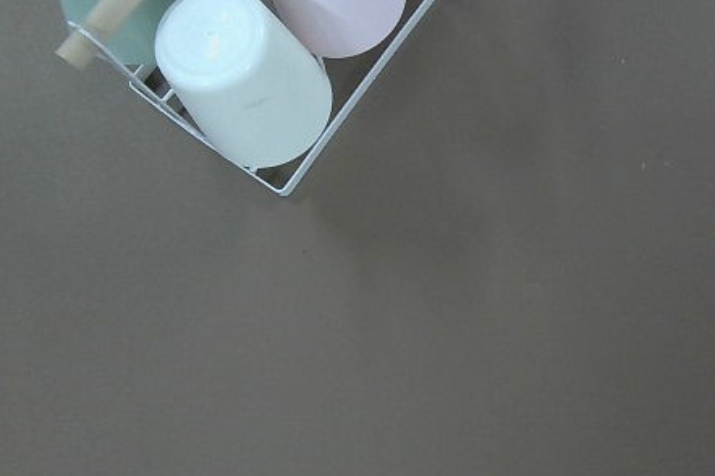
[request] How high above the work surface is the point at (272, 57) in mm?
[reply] Its height is 146 mm.
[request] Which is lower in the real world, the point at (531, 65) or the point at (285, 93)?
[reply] The point at (531, 65) is lower.
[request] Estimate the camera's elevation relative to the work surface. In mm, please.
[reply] It's 487 mm up.
